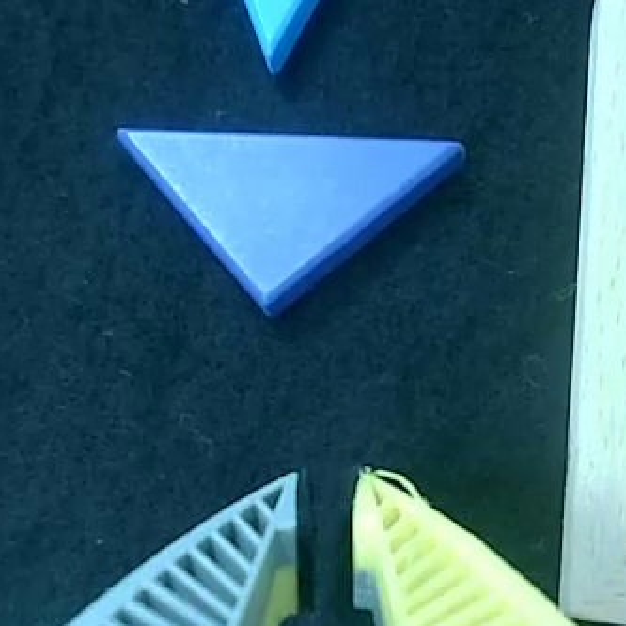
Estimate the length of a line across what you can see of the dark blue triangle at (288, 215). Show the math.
True size ≈ 3.1 cm
Opposite edges: (286, 306), (291, 136)
Size in pixels = √((291 − 286)² + (306 − 136)²) = 170 px
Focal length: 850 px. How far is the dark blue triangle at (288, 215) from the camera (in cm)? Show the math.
Depth = focal length × true size ÷ size in pixels = 850 × 3.1 ÷ 170 = 15.5 cm
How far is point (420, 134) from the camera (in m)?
0.164
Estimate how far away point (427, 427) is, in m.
0.151
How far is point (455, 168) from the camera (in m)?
0.159
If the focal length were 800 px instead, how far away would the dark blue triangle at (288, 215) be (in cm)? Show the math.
Depth = focal length × true size ÷ size in pixels = 800 × 3.1 ÷ 170 = 14.6 cm
